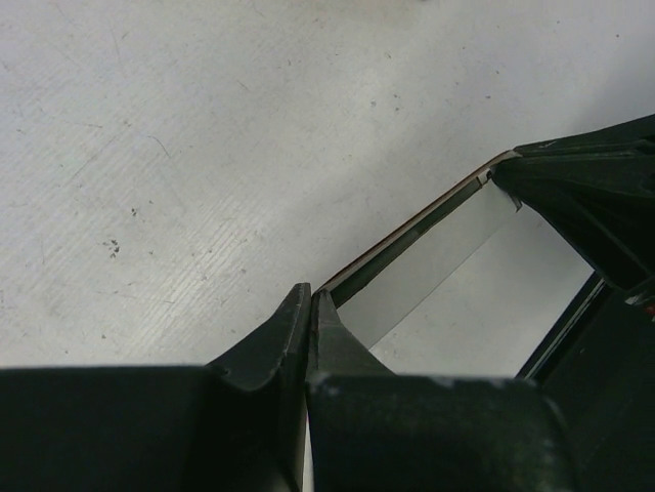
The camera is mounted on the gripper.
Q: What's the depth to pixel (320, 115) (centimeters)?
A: About 27.6 centimeters from the camera.
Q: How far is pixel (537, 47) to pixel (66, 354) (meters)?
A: Roughly 0.392 meters.
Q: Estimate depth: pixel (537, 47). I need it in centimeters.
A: Roughly 30.3 centimeters.
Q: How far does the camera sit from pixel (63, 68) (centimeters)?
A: I'd estimate 25.4 centimeters.
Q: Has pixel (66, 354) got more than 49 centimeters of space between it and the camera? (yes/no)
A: no
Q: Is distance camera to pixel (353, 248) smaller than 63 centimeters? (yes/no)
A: yes
